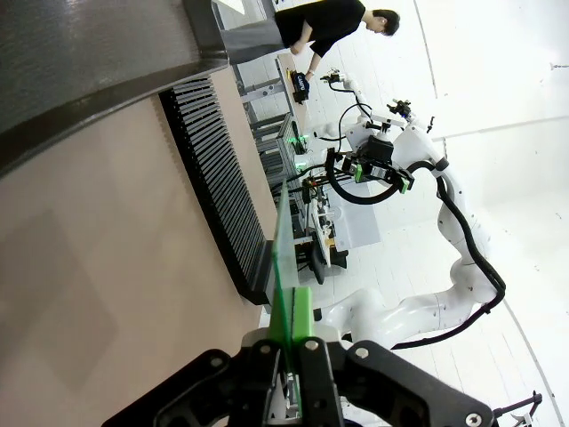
[request] In this photo, does point <272, 390> lie less than 24 centimetres from the point the shot was taken from?
[reply] Yes.
[request] Quick one: depth of point <96, 343>? A rough figure will do. Say it as you would aloud.
[reply] Twenty-two centimetres.
[request] Give the depth of point <467, 99> relative to the camera. A rough figure will do. Say it as you would aloud.
[reply] Three hundred fifty-six centimetres.
[request] Does point <474, 198> sit beyond the 200 centimetres mark from the camera?
[reply] Yes.
[request] I'd like the distance from the camera to point <338, 314>. A rough figure will do. Say it as you would aloud.
[reply] Eighty-seven centimetres.
